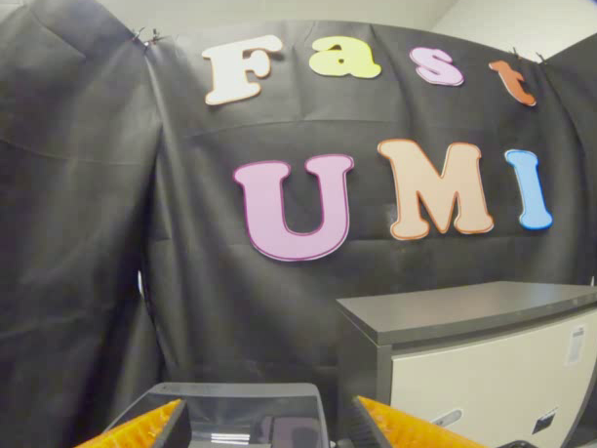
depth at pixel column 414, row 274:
28.6 in
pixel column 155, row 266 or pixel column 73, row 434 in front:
Pixel column 73, row 434
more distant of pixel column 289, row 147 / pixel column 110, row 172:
Pixel column 289, row 147
